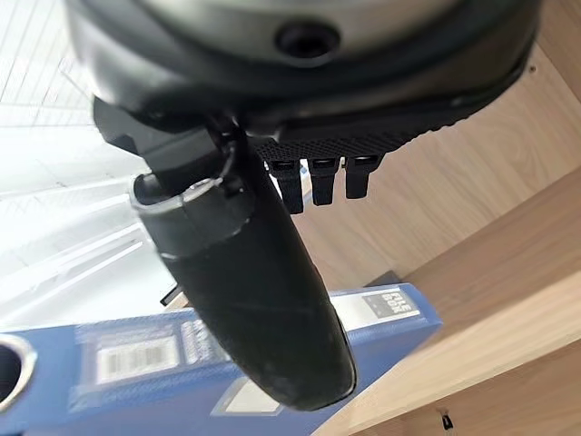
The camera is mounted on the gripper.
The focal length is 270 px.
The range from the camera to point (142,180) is 6.0 centimeters.
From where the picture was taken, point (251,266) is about 6.7 centimeters away.
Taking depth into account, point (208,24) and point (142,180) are 3.4 centimeters apart.
